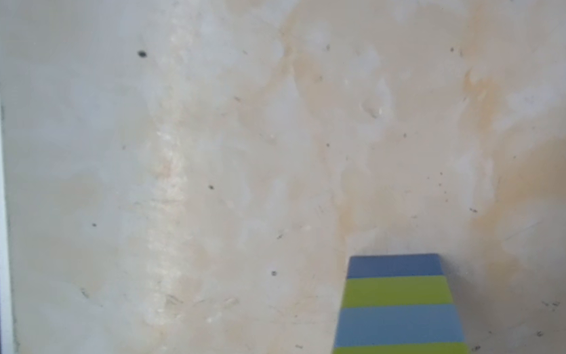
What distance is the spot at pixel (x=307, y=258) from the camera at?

0.157 m

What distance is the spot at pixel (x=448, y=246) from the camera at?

0.145 m

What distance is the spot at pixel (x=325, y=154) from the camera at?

0.149 m

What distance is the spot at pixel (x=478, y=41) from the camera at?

0.132 m

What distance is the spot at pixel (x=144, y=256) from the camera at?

0.170 m

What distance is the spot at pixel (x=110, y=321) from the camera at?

0.178 m

